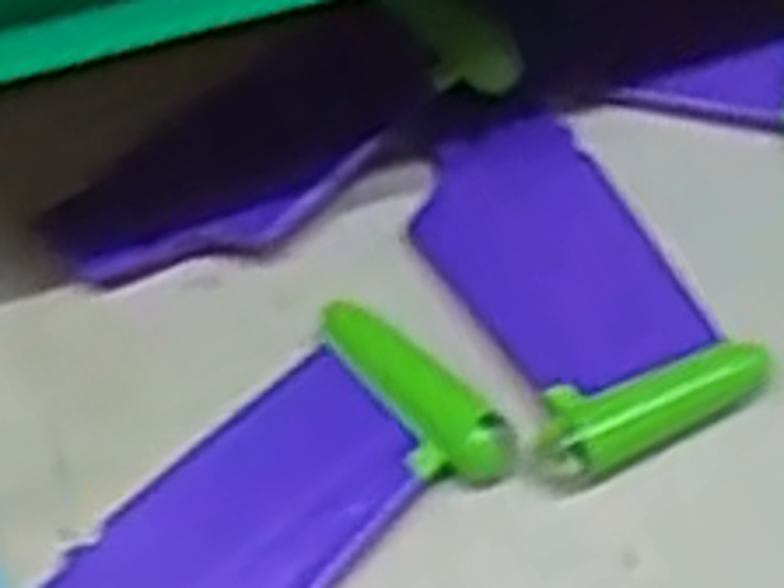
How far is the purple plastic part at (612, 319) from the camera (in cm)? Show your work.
Edge pixels: (474, 112), (670, 448)
Actual size ≈ 7.0 cm
Size in the image = √((670 - 474)² + (448 - 112)²) = 389 px
Focal length ≈ 2160 px
Distance from the camera = focal length · actual size / size in the image = 2160 · 7.0 / 389 = 38.9 cm
